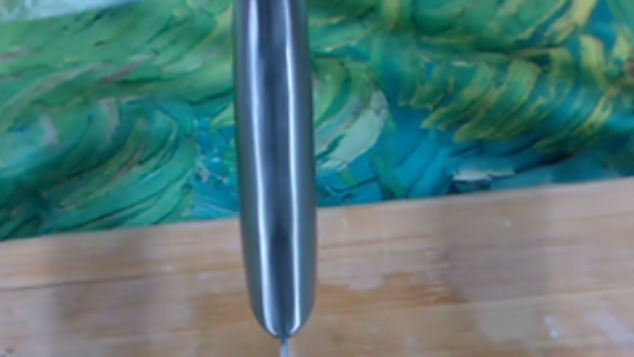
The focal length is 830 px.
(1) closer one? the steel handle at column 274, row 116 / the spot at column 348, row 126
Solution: steel handle at column 274, row 116
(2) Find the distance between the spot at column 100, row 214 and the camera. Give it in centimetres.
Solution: 24.2
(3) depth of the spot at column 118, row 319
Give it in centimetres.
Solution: 22.4
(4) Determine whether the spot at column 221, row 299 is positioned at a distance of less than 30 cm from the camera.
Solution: yes
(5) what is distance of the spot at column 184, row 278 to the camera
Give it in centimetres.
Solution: 22.7
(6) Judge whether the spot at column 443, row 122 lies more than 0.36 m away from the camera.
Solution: no
